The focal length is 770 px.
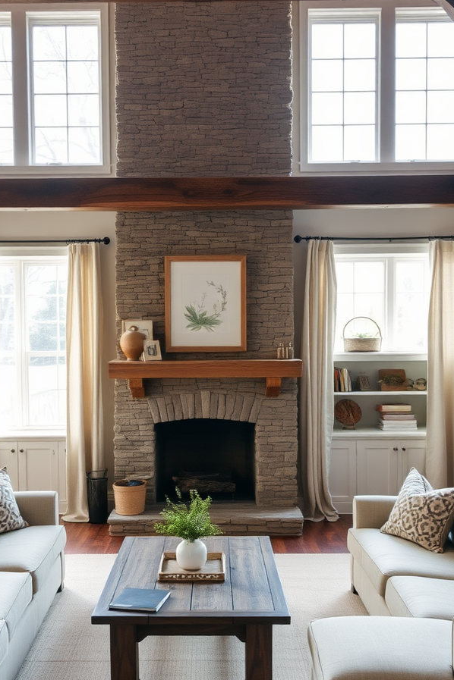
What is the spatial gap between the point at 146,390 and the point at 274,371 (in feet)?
3.70

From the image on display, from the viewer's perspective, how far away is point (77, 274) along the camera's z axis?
6742mm

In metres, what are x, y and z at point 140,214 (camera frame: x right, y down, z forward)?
(-0.74, -1.06, 6.53)

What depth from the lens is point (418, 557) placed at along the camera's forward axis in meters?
4.01

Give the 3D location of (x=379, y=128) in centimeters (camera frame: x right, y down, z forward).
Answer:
(136, -188, 702)

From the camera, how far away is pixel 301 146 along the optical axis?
697 centimetres

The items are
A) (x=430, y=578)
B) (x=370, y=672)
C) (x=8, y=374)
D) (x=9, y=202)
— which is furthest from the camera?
(x=8, y=374)

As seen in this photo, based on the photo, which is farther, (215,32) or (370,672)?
(215,32)

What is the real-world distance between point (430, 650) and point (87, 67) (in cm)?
580

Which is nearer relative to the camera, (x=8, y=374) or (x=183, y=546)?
(x=183, y=546)

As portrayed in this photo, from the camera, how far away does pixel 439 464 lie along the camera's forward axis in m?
6.82

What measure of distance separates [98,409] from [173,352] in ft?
2.94

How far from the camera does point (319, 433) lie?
6833 mm

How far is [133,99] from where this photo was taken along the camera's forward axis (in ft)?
21.2

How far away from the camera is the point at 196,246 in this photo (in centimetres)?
656

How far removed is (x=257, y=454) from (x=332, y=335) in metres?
1.25

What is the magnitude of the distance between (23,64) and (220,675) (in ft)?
18.2

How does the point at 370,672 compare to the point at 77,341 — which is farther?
the point at 77,341

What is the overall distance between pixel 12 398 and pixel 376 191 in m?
3.73

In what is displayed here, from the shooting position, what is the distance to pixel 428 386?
6.88 meters

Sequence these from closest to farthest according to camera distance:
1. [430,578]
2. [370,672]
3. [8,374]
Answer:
[370,672], [430,578], [8,374]

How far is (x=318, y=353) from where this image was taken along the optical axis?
6.84m

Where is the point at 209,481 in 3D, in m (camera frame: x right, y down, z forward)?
(-0.16, 1.25, 6.70)
